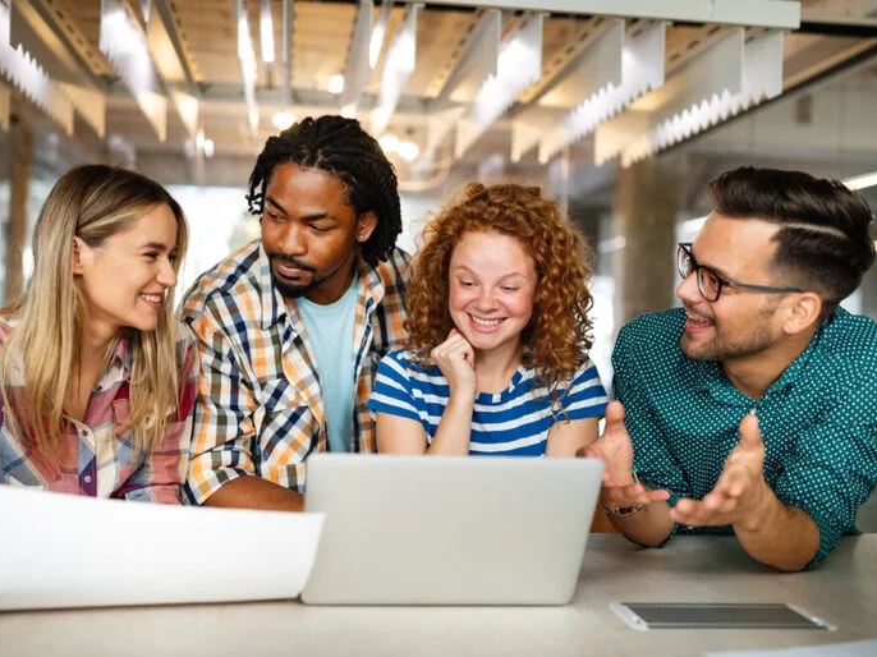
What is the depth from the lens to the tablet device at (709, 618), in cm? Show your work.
Edge pixels: (617, 615), (818, 618)
Actual span across the view ~ 27.7 cm
Span in pixels = sqrt((818 - 617)**2 + (618 - 615)**2) = 201 px
Focal length ~ 960 px
Distance from the camera = focal length * actual span / span in pixels = 960 * 27.7 / 201 = 132.3 cm
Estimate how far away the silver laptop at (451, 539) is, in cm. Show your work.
Edge pixels: (305, 507), (594, 512)
Actual span across the view ~ 37.5 cm
Span in pixels = sqrt((594 - 305)**2 + (512 - 507)**2) = 289 px
Distance from the camera = focal length * actual span / span in pixels = 960 * 37.5 / 289 = 124.6 cm
